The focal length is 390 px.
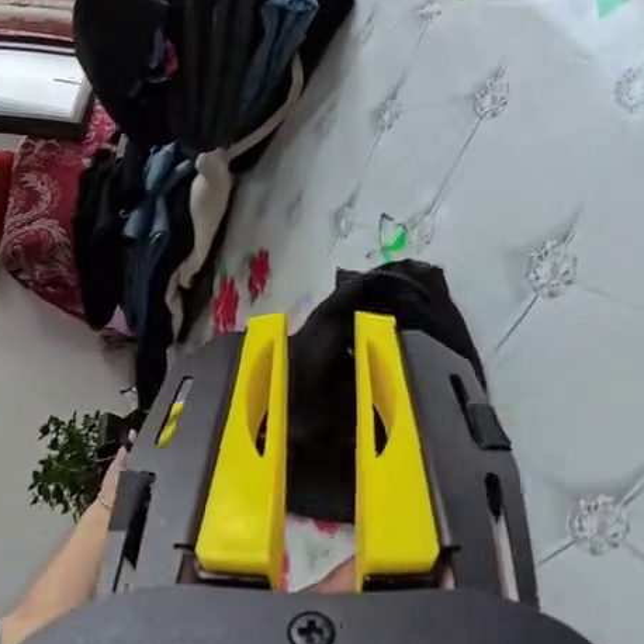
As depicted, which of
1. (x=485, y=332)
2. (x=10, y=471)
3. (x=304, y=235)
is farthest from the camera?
(x=10, y=471)

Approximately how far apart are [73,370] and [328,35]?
83.71 inches

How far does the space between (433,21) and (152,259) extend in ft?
2.649

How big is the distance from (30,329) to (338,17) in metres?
2.202

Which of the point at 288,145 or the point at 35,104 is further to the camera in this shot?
the point at 35,104

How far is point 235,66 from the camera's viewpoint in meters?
0.605

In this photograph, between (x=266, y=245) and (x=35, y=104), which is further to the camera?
(x=35, y=104)

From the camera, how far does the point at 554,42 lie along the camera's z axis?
0.259m

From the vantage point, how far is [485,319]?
0.318 m

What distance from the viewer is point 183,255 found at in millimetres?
961

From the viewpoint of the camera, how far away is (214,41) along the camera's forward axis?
1.839 ft

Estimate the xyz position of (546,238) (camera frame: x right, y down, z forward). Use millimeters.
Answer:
(172, -64, 274)

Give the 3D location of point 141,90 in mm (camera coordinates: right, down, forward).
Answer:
(-335, -440, 628)

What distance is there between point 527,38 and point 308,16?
369mm

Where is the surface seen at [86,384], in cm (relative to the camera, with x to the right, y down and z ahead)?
(-133.5, 35.1, 198.7)

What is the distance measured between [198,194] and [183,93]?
0.326m

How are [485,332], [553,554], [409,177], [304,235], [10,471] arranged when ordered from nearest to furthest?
1. [553,554]
2. [485,332]
3. [409,177]
4. [304,235]
5. [10,471]

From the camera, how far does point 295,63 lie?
0.610 m

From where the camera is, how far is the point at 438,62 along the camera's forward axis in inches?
14.89

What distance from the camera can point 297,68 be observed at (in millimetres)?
615

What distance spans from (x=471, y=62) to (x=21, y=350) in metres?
2.389

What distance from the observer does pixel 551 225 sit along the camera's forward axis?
0.887ft

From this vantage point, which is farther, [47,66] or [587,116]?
[47,66]
